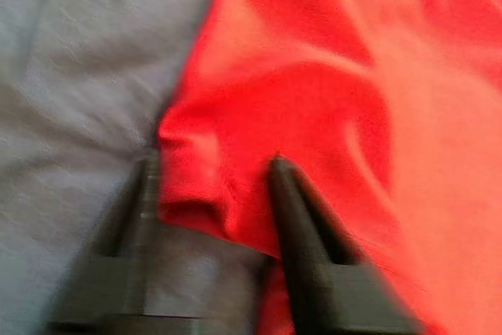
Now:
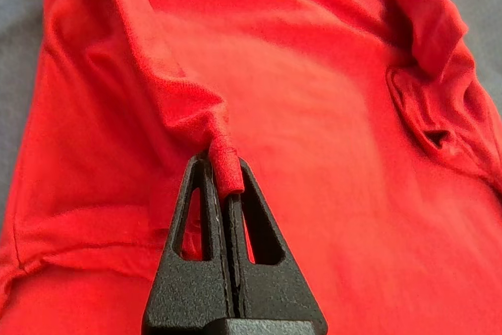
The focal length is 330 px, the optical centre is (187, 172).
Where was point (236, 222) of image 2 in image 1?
on the gripper
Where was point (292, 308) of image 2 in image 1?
on the gripper
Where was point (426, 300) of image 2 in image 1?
out of view
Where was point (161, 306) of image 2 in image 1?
on the gripper
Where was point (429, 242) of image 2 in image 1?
out of view
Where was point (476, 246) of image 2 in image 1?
out of view
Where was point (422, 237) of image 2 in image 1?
out of view
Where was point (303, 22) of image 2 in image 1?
out of view
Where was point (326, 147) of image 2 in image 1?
out of view
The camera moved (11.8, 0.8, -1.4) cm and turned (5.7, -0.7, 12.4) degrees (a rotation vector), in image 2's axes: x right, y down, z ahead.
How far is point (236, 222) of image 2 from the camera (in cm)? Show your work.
In image 1: it moves with the camera, so can't triangulate
Depth by eye ≈ 9.2 cm
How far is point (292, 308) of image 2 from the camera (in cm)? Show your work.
In image 1: it moves with the camera, so can't triangulate
Depth by eye ≈ 7.5 cm
